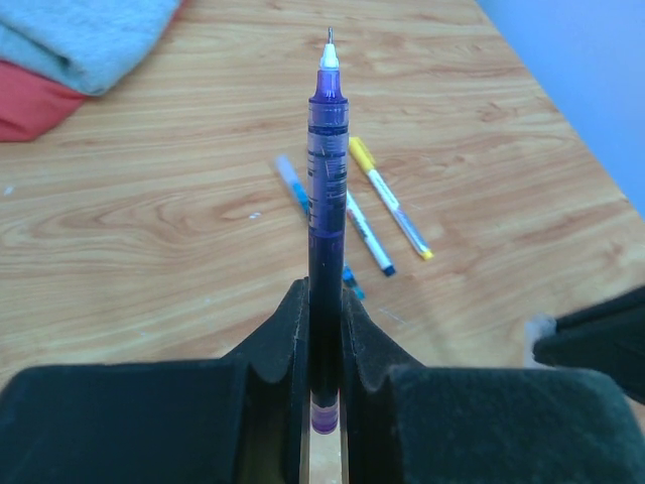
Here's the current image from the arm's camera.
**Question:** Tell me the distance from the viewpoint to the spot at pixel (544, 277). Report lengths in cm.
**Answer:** The depth is 41.0 centimetres.

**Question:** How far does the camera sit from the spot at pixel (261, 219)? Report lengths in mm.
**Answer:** Estimated at 320 millimetres.

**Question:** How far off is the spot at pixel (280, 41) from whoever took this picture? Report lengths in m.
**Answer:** I'd say 0.432 metres.

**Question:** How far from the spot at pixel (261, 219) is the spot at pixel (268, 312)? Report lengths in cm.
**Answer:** Around 7.8 centimetres.

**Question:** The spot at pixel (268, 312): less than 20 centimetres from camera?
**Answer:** no

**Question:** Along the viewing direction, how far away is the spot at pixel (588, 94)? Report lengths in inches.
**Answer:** Around 23.6 inches.

